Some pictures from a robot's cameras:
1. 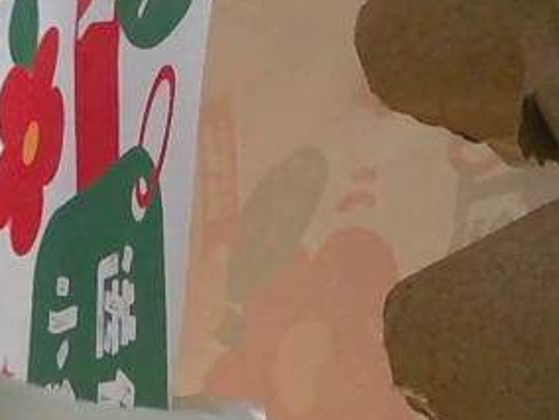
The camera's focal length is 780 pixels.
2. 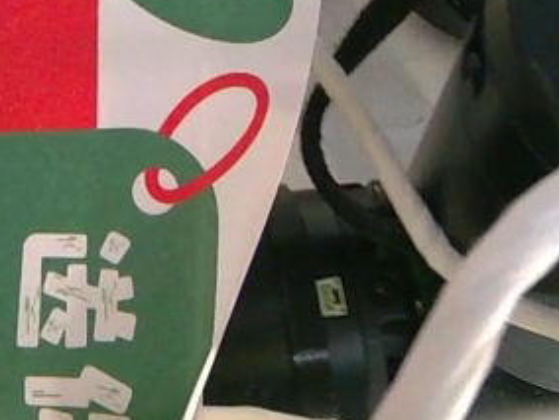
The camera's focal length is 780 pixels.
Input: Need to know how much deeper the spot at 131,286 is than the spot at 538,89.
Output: 25 mm
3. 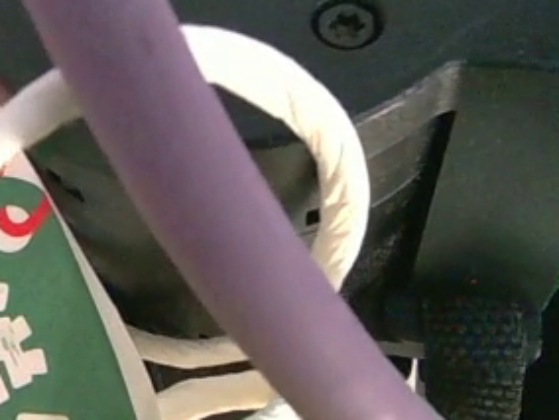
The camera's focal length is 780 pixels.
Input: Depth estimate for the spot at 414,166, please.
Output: 77 mm
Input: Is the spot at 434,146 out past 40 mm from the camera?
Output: Yes
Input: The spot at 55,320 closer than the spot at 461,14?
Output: No
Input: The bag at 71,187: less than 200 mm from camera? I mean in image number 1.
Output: Yes
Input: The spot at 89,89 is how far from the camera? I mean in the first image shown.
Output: 128 mm
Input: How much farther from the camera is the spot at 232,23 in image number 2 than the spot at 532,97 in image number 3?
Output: 42 mm
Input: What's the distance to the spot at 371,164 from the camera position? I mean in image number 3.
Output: 70 mm
